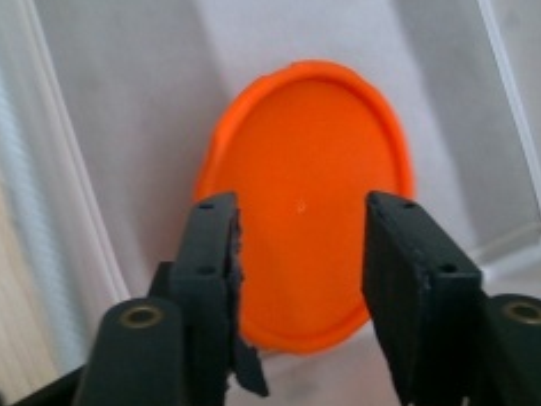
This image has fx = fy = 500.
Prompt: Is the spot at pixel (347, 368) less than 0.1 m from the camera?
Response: No

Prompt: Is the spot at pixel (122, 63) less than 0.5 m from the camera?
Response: Yes

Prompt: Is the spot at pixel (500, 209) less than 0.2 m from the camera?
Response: No

